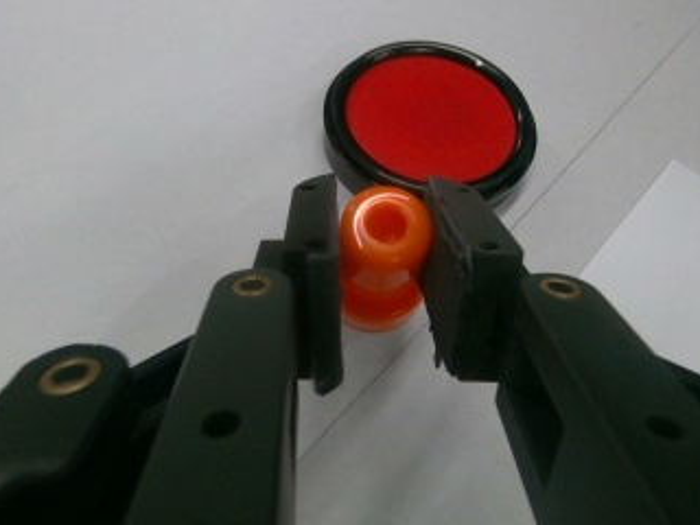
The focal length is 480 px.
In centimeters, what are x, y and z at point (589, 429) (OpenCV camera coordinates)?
(2.8, 1.9, 5.5)

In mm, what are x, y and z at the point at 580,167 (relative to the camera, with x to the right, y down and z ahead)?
(78, -32, 161)

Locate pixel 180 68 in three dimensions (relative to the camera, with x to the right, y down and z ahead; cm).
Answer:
(-6.1, -6.9, 16.8)

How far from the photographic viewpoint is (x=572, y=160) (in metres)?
0.16

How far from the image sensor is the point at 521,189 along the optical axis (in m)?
0.15

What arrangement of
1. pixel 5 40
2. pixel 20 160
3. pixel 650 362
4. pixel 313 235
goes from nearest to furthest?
pixel 650 362 < pixel 313 235 < pixel 20 160 < pixel 5 40

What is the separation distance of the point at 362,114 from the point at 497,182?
46 mm

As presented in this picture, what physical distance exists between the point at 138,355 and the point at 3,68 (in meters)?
0.12

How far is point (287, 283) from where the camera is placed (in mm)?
77

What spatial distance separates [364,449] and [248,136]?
0.10m

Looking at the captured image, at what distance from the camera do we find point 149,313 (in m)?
0.12

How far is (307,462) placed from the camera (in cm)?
11.1

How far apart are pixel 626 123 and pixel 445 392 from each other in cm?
12.5

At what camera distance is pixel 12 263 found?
0.417 ft

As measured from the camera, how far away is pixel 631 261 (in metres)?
0.14

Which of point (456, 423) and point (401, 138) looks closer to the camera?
point (456, 423)

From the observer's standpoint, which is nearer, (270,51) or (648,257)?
(648,257)

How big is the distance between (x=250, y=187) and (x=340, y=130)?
0.107 feet

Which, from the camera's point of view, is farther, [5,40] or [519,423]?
[5,40]

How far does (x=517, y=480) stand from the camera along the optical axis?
0.370ft

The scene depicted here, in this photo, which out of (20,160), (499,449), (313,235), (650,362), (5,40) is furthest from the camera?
(5,40)

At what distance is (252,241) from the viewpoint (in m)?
0.14
